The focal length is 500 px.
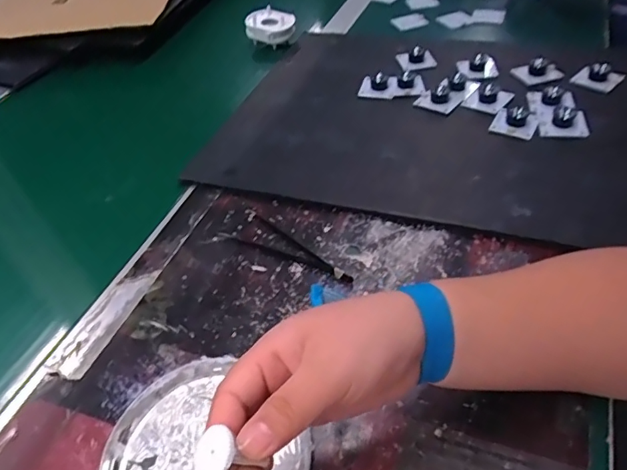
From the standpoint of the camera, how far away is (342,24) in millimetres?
915

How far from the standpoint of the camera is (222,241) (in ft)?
1.505

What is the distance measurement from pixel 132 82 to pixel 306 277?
0.556 m

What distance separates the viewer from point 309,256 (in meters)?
0.429

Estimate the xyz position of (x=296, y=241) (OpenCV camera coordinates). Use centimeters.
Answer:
(-1.5, 0.6, 44.4)

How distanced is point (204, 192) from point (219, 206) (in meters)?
0.032

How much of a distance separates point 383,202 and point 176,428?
25.6 cm

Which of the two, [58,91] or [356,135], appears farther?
[58,91]

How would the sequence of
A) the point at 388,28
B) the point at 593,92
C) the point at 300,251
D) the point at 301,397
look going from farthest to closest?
the point at 388,28 > the point at 593,92 > the point at 300,251 > the point at 301,397

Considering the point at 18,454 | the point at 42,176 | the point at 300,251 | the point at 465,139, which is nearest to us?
the point at 18,454

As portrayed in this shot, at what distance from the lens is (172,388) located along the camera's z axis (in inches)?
14.02

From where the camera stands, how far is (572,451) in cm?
29.8

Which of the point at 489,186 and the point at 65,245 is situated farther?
the point at 65,245

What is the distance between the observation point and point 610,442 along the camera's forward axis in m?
0.305

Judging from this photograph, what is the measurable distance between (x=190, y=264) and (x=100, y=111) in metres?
0.517

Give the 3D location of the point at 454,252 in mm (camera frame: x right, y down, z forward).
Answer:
(118, 15, 419)

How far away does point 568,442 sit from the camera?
0.303 m

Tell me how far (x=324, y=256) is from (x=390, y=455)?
17.5 centimetres

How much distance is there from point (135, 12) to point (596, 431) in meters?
0.913

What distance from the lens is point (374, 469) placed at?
30.7 centimetres

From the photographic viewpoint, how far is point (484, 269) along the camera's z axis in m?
0.407

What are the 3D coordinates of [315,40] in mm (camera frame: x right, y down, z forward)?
(3, -297, 772)

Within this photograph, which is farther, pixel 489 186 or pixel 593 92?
pixel 593 92
